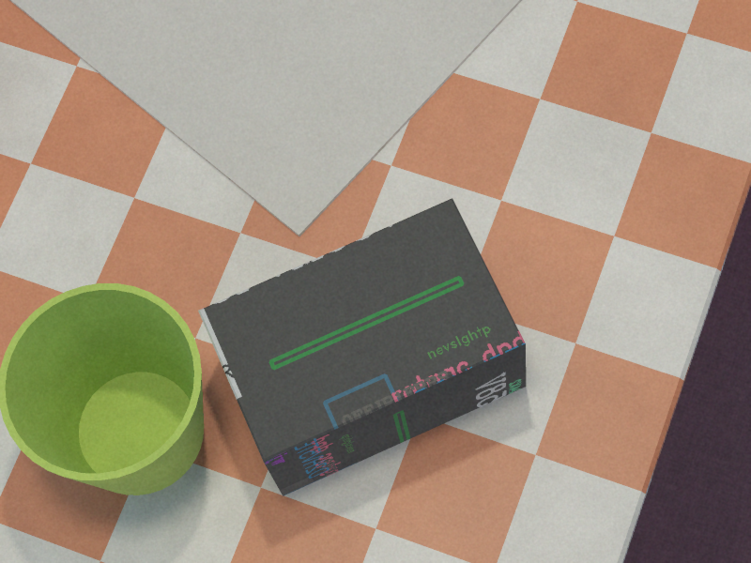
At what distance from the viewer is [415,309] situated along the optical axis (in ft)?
2.507

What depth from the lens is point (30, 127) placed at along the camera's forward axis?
0.880 m

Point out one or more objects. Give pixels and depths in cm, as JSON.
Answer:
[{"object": "box", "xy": [367, 346], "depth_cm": 76.0}]

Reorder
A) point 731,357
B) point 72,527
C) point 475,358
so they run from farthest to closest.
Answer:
point 731,357 → point 72,527 → point 475,358

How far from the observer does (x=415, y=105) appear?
86.4 centimetres

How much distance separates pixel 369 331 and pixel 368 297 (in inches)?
0.59

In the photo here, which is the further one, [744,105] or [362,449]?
[744,105]

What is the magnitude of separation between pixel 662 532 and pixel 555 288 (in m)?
0.618

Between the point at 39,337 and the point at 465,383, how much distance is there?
7.11 inches

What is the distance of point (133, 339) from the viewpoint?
2.623 feet

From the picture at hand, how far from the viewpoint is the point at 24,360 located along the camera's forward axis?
0.766 meters

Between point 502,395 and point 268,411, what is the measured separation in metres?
0.115

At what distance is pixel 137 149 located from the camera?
2.857ft

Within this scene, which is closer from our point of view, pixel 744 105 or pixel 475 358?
pixel 475 358

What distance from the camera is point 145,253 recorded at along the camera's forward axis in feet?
2.795

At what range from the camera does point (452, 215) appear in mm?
777

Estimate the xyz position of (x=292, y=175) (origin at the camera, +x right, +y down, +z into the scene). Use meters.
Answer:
(-0.039, -0.050, 0.856)

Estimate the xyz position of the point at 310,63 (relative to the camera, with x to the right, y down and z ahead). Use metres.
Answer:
(-0.031, -0.105, 0.876)
